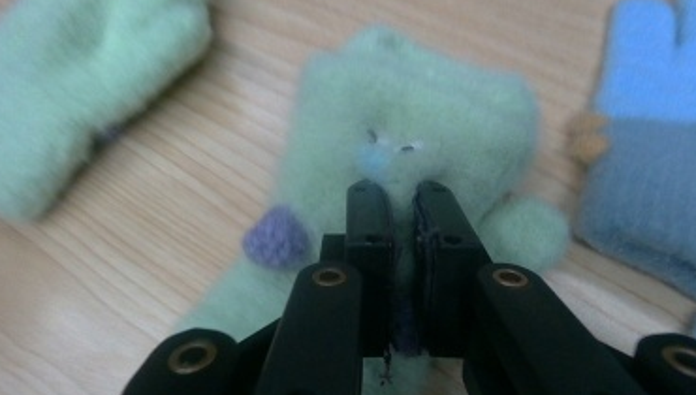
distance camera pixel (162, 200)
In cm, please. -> 13.3 cm
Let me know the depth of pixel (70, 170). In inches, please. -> 5.1 in
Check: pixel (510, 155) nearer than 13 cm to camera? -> yes
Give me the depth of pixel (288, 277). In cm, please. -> 9.4 cm
